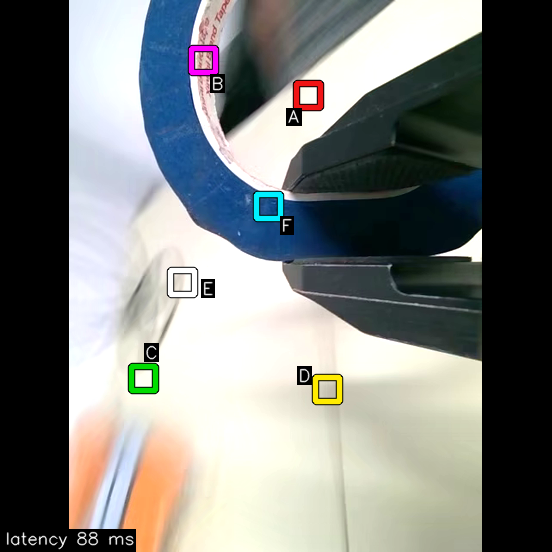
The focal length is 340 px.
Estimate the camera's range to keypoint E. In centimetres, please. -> 44.2 cm
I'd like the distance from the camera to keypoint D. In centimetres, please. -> 24.5 cm
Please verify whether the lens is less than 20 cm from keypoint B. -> yes
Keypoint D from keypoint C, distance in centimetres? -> 29.2 cm
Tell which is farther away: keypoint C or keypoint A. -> keypoint C
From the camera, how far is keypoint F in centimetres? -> 8.8 cm
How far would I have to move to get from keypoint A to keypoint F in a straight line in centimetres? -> 34.6 cm
